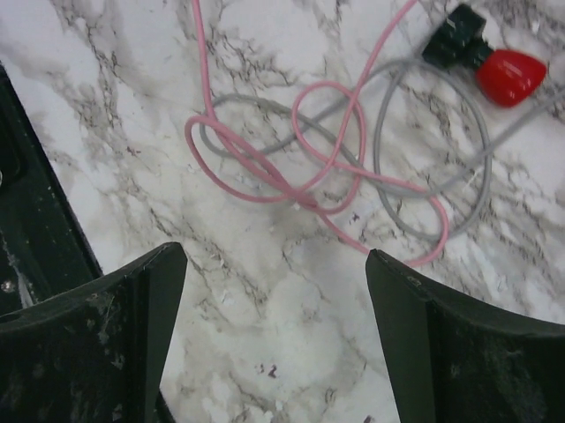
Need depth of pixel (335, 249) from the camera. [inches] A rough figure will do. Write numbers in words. Eleven inches
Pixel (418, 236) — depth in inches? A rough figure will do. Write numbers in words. Ten inches
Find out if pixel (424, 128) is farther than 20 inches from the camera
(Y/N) N
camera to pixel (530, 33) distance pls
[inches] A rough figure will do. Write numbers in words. Ten inches
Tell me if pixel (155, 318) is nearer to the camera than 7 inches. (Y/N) Y
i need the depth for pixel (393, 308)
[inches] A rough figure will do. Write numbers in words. Four inches
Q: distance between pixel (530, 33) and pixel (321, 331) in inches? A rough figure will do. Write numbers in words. Eleven inches
